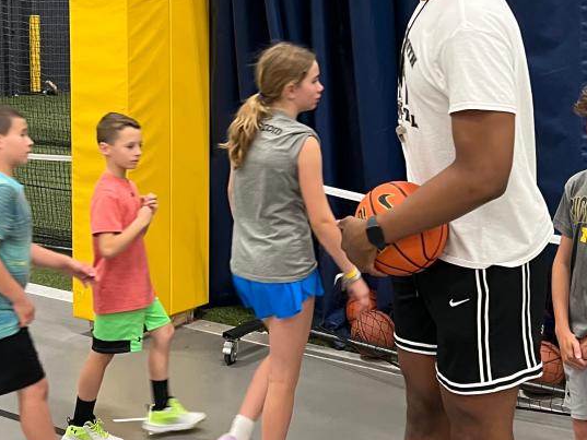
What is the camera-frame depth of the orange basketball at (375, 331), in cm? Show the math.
Edge pixels: (350, 328), (393, 328)
True size across the view: about 18.3 cm
Size in pixels = 393 - 350 = 43 px
Focal length: about 940 px
Distance = focal length * true size / size in pixels = 940 * 18.3 / 43 = 400.0 cm
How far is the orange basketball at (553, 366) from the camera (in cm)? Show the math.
Edge pixels: (552, 342), (551, 387)
True size across the view: about 17.1 cm
Size in pixels = sqrt((552 - 551)^2 + (387 - 342)^2) = 45 px
Distance = focal length * true size / size in pixels = 940 * 17.1 / 45 = 357.2 cm
